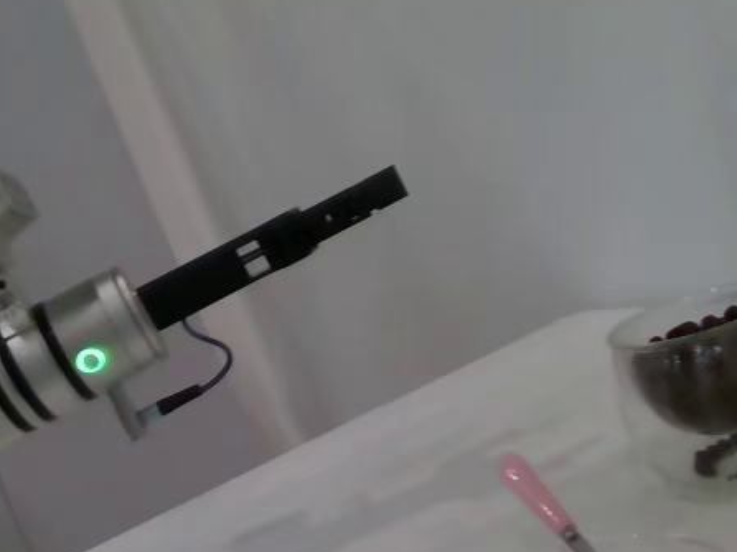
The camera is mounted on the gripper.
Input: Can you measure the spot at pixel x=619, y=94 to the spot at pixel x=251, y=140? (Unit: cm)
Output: 73.4
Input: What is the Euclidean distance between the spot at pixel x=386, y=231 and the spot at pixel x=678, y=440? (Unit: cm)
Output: 75.0
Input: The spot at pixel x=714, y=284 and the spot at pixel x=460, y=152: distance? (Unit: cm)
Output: 30.6
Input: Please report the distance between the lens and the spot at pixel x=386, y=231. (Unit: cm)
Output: 118.4
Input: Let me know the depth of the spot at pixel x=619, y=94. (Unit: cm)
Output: 76.4
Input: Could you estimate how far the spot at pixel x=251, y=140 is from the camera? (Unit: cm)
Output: 140.5
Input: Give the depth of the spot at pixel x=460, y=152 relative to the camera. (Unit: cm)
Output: 98.1
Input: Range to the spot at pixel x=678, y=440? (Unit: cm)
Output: 45.5
